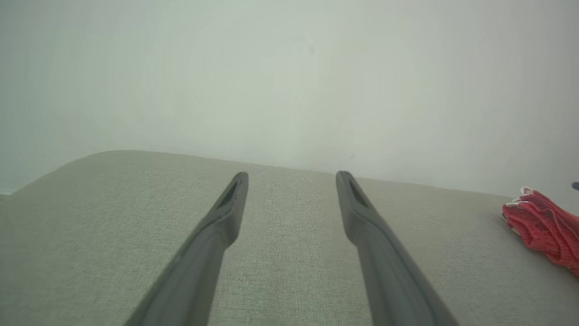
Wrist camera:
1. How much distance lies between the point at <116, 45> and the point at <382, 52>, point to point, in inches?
Roughly 24.5 in
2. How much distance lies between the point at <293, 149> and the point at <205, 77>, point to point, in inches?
Roughly 11.2 in
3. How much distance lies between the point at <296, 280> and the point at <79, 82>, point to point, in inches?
Roughly 26.4 in
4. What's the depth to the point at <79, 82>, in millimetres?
Roughly 502 mm
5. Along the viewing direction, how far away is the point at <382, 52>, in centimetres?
Roughly 52.3 cm
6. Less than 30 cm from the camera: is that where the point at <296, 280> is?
Yes
